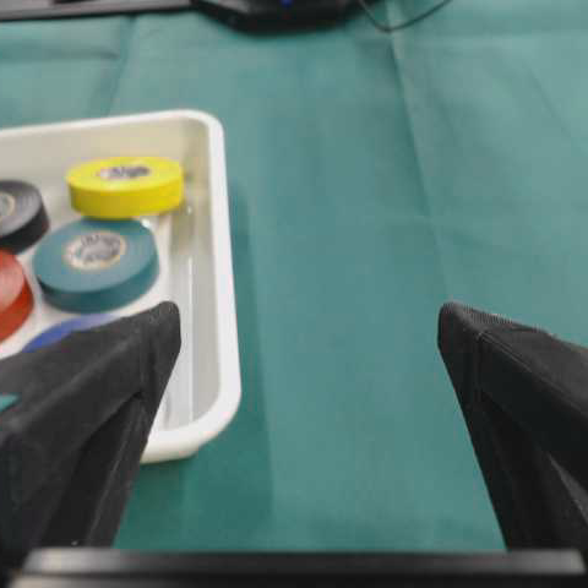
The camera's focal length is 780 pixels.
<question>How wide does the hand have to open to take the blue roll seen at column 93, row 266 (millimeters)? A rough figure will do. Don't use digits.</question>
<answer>seventy millimetres</answer>
